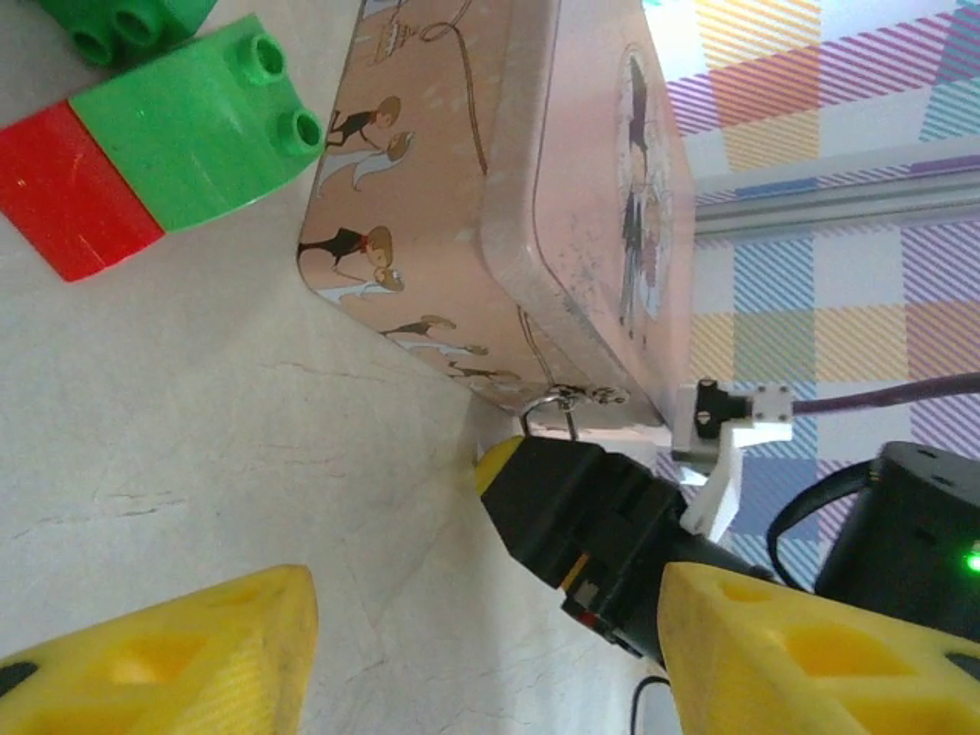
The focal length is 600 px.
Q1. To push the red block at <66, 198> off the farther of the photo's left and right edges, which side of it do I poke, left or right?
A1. Left.

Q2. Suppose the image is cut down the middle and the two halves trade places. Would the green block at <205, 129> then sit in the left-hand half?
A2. No.

